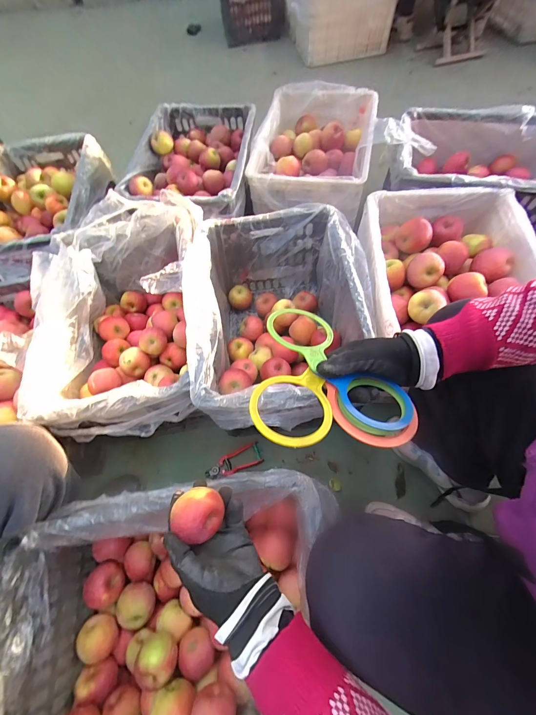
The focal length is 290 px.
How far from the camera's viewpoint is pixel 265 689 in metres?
0.268

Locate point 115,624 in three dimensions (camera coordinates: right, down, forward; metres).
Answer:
(-0.287, 0.503, 0.542)

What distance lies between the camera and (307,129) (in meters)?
1.020

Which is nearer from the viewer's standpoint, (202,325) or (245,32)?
(202,325)

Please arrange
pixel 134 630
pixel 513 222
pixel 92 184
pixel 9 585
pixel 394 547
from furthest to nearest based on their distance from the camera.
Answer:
pixel 92 184 > pixel 513 222 > pixel 134 630 > pixel 9 585 > pixel 394 547

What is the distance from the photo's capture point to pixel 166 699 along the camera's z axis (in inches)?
17.44

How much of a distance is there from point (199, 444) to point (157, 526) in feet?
1.057

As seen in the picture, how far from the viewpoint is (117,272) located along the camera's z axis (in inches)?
31.21

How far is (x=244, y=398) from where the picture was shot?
51.5cm

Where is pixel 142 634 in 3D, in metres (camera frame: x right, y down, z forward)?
(-0.233, 0.514, 0.534)

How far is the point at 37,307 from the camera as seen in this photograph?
0.621 m

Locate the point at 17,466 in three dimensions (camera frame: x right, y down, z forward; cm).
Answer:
(-35.1, 15.3, 40.4)

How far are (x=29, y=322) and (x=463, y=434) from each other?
40.63 inches

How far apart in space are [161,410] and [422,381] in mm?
478

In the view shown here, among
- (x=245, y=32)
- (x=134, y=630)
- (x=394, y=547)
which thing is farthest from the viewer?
(x=245, y=32)

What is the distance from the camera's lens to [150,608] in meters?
0.555

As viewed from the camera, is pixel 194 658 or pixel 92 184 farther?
pixel 92 184

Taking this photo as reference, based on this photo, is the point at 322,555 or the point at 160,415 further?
the point at 160,415

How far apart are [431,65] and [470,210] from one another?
1386 mm

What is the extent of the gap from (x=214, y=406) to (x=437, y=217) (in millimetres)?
771

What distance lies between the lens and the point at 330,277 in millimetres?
730

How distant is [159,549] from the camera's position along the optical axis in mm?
570

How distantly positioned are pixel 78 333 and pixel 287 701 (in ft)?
2.356
